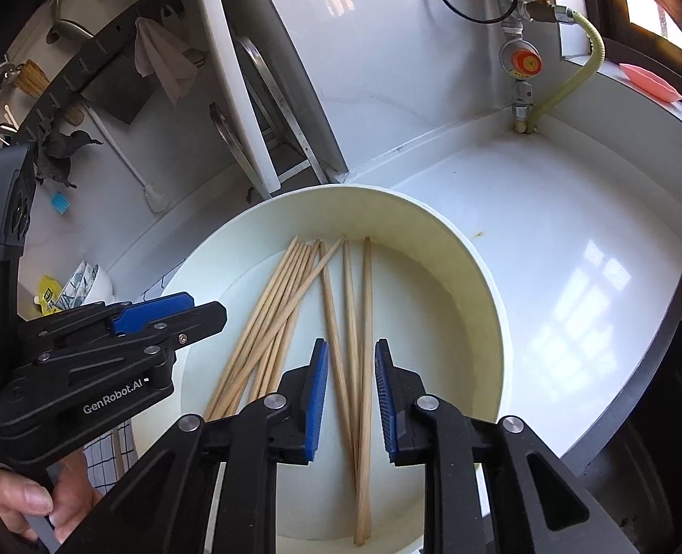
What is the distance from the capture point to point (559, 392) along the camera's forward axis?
143 mm

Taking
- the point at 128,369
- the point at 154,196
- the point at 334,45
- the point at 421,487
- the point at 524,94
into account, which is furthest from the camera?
the point at 154,196

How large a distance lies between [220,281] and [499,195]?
1.039 feet

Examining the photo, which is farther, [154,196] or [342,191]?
[154,196]

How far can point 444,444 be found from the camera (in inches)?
2.28

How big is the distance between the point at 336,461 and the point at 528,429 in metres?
0.135

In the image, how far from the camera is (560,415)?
0.133 meters

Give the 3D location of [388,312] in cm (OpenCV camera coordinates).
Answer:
(3.5, 2.7, 20.5)

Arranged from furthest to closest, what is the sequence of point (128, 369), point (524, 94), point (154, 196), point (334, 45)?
1. point (154, 196)
2. point (524, 94)
3. point (334, 45)
4. point (128, 369)

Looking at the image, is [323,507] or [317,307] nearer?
[323,507]

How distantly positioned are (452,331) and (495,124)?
12.86 inches

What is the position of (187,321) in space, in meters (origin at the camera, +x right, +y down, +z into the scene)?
(-0.078, 0.022, 0.125)

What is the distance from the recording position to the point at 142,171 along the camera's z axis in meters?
0.391

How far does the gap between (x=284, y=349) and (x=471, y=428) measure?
16.6 cm

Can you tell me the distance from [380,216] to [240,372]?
171 mm

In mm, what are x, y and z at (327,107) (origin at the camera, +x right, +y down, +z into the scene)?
(-15, -170, 241)

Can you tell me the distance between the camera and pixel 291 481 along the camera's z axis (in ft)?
0.497

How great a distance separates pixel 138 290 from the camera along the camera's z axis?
0.427 meters

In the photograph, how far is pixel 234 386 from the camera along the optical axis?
8.03 inches

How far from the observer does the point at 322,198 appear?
23.7 centimetres

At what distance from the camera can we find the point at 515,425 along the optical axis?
6.0 cm

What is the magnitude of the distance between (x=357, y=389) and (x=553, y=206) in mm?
274

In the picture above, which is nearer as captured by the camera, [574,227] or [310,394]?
[310,394]
